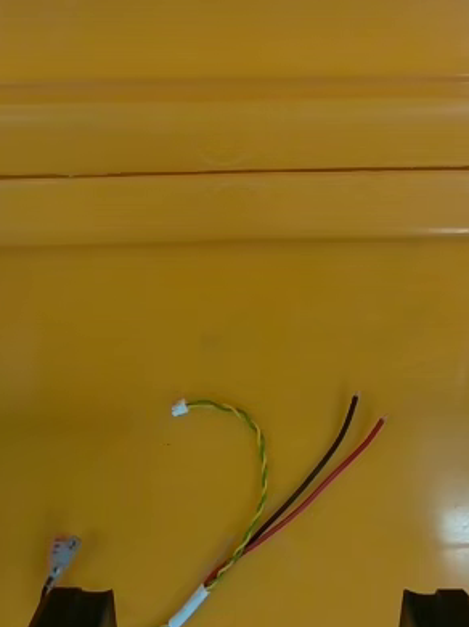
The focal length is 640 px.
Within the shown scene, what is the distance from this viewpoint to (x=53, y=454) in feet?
0.774

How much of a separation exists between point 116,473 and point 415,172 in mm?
159

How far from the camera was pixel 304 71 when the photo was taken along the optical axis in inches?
7.51

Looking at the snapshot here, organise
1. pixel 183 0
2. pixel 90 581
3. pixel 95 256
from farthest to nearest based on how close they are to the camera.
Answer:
pixel 90 581, pixel 95 256, pixel 183 0

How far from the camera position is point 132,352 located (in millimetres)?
222

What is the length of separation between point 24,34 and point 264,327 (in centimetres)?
11.8

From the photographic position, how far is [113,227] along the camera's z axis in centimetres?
14.3

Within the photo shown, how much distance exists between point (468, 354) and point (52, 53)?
169mm

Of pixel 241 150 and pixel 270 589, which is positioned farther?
pixel 270 589

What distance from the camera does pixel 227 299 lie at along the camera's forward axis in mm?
215

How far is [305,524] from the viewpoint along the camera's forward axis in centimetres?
24.6

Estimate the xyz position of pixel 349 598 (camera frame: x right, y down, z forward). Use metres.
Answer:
(0.047, 0.116, 0.259)

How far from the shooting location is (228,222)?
143mm

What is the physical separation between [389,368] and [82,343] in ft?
0.353

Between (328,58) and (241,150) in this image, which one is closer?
(241,150)

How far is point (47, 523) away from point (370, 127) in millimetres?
192

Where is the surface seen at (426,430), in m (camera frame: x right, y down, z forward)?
(0.071, 0.043, 0.232)

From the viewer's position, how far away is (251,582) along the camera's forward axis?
255 millimetres

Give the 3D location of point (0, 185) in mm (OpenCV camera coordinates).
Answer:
(-51, -28, 140)

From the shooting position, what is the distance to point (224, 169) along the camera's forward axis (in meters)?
0.138

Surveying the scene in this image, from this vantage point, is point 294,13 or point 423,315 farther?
point 423,315

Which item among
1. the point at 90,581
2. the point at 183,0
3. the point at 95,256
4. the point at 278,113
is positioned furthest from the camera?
the point at 90,581

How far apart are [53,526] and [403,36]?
0.698ft
